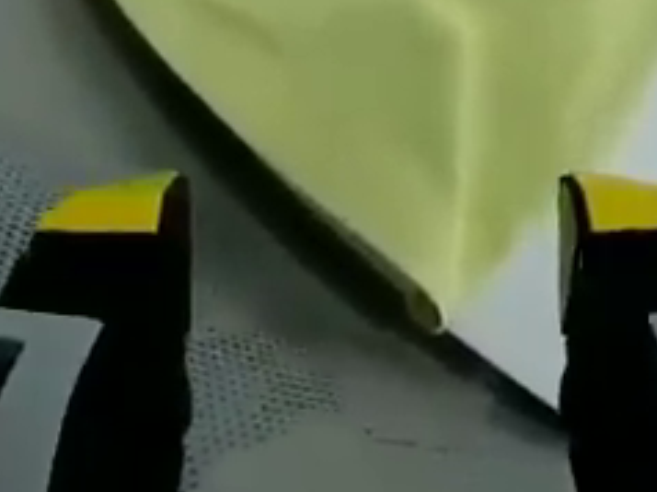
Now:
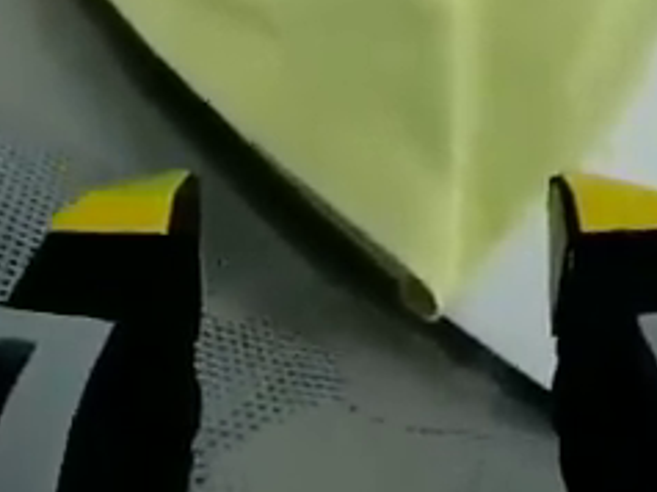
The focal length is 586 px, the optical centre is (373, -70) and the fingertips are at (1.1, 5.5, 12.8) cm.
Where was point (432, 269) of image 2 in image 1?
[437, 284]
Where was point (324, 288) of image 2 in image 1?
[331, 302]
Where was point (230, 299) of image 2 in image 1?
[237, 313]
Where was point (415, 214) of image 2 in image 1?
[421, 230]
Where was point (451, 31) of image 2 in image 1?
[457, 58]
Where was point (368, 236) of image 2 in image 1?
[376, 250]
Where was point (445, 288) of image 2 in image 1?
[449, 303]
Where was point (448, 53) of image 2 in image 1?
[454, 79]
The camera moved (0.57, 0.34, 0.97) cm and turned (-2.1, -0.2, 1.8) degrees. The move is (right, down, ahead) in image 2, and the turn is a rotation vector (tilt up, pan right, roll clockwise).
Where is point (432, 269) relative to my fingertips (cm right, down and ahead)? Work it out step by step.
Match in image 1: (437, 284)
Lens distortion: too large to triangulate
Estimated depth: about 15.4 cm
Right of the camera: about 1.8 cm
Down from the camera: about 10.2 cm
Offset = (right, down, depth) - fingertips = (1.8, 10.2, 15.4) - (1.1, 5.5, 12.8) = (0.7, 4.7, 2.6) cm
Between the fingers? no
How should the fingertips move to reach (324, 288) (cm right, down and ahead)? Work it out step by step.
Match in image 1: (331, 302)
Lens distortion: too large to triangulate
Estimated depth: about 16.5 cm
Right of the camera: about -1.6 cm
Down from the camera: about 11.7 cm
Offset = (right, down, depth) - fingertips = (-1.6, 11.7, 16.5) - (1.1, 5.5, 12.8) = (-2.7, 6.2, 3.7) cm
Between the fingers? no
